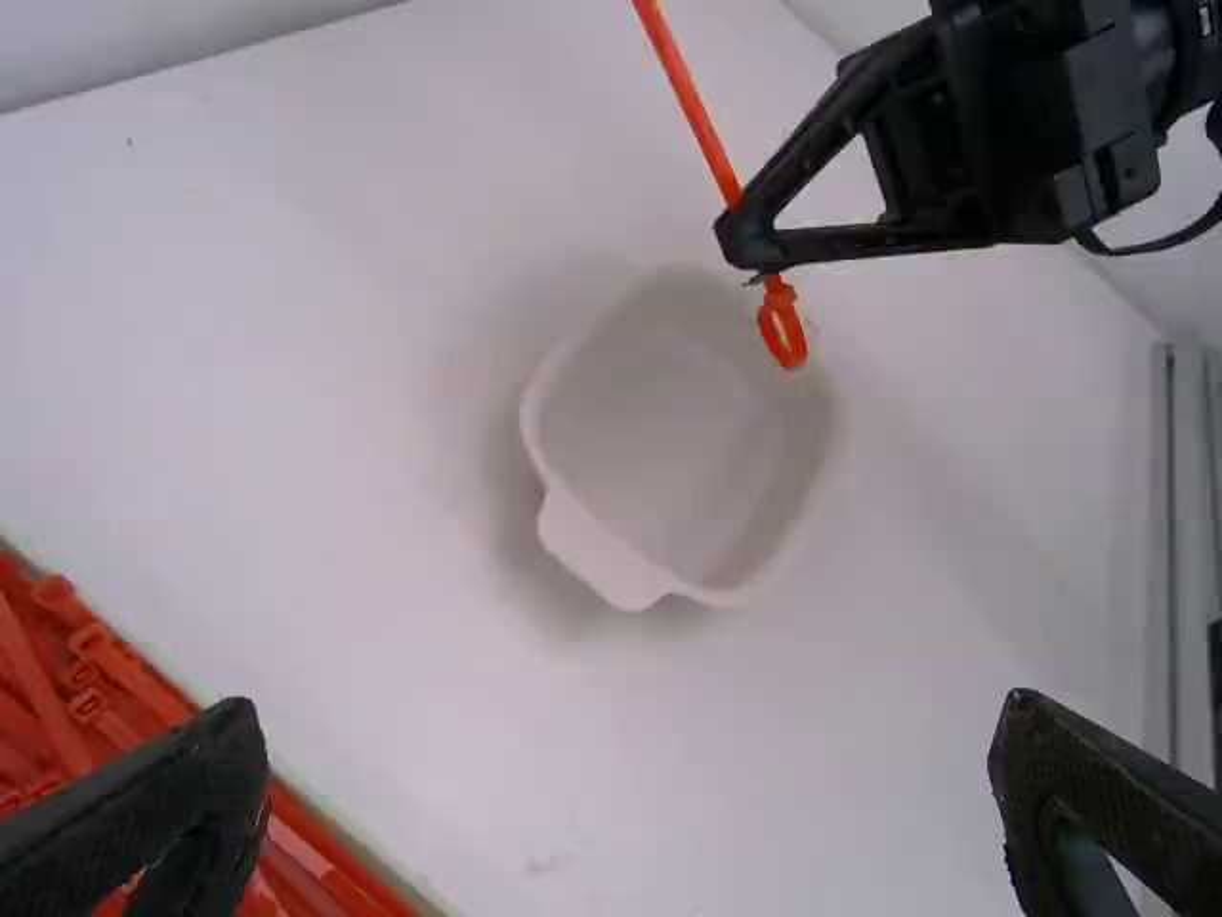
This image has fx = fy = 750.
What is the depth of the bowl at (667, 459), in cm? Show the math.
Physical span ≈ 14.5 cm
Edge pixels: (568, 339), (777, 564)
Span in pixels = sqrt((777 - 568)^2 + (564 - 339)^2) = 307 px
Distance = focal length * physical span / span in pixels = 750 * 14.5 / 307 = 35.4 cm
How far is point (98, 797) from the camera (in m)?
0.066
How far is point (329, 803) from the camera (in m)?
0.250
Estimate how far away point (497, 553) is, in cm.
32.4
